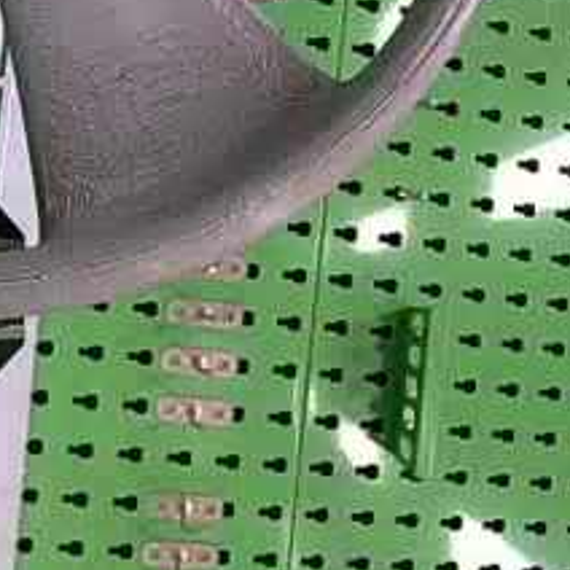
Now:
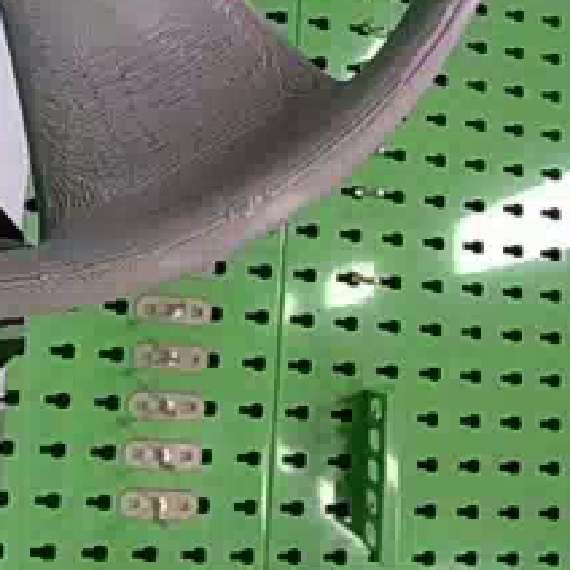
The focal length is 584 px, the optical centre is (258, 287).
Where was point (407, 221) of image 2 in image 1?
[459, 136]
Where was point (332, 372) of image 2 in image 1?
[373, 289]
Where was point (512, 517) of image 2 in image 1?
[548, 442]
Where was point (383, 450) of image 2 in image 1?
[423, 365]
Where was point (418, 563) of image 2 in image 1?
[449, 481]
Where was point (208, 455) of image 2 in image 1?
[244, 366]
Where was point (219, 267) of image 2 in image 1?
hidden
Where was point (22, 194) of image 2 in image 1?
hidden
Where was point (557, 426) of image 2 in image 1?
out of view
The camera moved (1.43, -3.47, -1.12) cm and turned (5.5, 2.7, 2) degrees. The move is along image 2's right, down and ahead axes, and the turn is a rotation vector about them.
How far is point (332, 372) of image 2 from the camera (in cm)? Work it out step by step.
Match in image 1: (373, 289)
Lens distortion: small
With the camera's turn undone = (373, 289) rotated by (-5.5, -2.7, -2) degrees = (346, 341)
Parallax in y = 341 - 372 = -31 px
Pixels from centre = 341 - 287 = 54 px
Depth = (focal length * move down - pixels from centre * move ahead) / parallax = (584 * (-3.47) - 54 * (-1.12)) / (-31) = (-2026.48 - (-60.48)) / (-31) = -1966 / (-31) = 63.4 cm
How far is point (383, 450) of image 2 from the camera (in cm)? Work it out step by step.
Match in image 1: (423, 365)
Lens distortion: small
With the camera's turn undone = (423, 365) rotated by (-5.5, -2.7, -2) degrees = (400, 416)
Parallax in y = 416 - 450 = -34 px
Pixels from centre = 416 - 287 = 129 px
Depth = (focal length * move down - pixels from centre * move ahead) / parallax = (584 * (-3.47) - 129 * (-1.12)) / (-34) = (-2026.48 - (-144.48)) / (-34) = -1882 / (-34) = 55.4 cm
